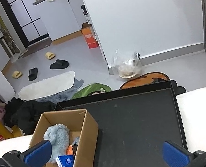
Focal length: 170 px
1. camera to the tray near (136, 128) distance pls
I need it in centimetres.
Approximately 44.1 cm.
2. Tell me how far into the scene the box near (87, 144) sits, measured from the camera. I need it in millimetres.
Approximately 380 mm.
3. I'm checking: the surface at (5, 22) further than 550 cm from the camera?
No.
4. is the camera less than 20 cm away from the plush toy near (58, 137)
No.
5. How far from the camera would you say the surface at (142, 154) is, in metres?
Approximately 0.378 m.
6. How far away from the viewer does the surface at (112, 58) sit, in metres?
Approximately 1.336 m.
